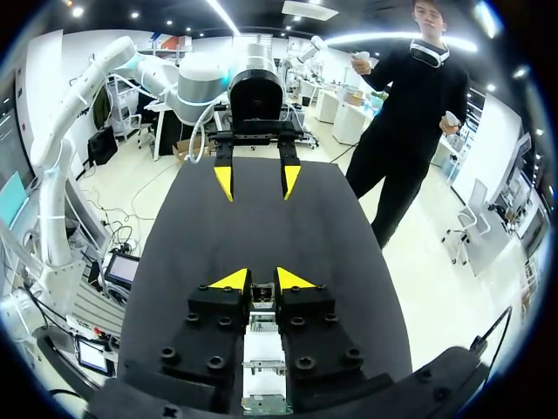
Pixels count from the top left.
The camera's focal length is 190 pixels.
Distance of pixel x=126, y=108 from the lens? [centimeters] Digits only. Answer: 233.7
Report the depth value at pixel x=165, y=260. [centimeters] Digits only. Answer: 40.0
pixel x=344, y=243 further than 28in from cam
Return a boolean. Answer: false
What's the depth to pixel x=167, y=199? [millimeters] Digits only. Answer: 554
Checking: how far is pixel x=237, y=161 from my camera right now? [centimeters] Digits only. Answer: 72.9
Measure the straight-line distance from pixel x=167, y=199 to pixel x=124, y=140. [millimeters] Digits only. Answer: 3485
